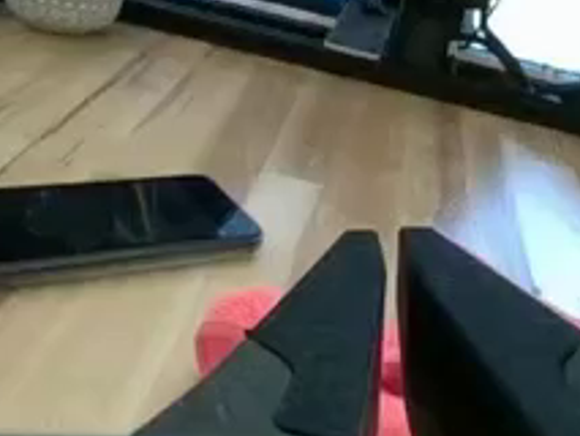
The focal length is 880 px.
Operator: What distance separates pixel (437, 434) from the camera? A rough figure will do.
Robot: 9 centimetres
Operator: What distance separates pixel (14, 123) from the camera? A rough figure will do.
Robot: 54 centimetres
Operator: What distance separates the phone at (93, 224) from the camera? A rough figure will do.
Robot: 44 centimetres
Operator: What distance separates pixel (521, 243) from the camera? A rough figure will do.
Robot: 54 centimetres
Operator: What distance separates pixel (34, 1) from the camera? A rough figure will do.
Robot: 68 centimetres
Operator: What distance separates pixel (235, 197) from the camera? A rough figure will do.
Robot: 51 centimetres
